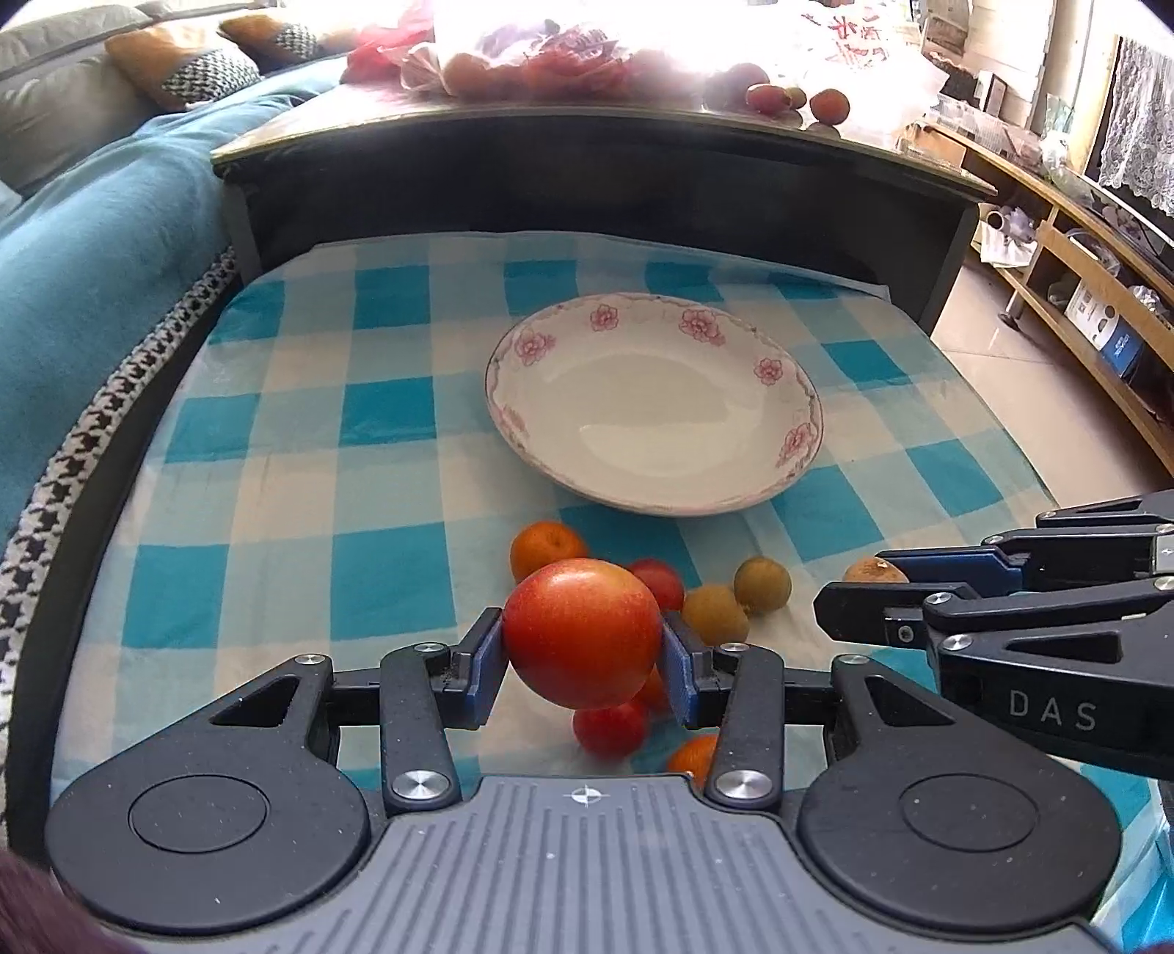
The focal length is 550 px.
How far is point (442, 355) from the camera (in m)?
0.343
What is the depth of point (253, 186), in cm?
29.4
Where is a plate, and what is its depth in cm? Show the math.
Location: (662, 405)
Opposite edges: (486, 385), (823, 423)
Span in pixels = √((823 - 486)² + (423 - 385)²) = 339 px
Actual span ≈ 18.2 cm
Depth = focal length · actual span / span in pixels = 550 · 18.2 / 339 = 29.5 cm
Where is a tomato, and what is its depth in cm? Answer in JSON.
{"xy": [613, 733], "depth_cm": 18.4}
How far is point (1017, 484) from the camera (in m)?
0.295
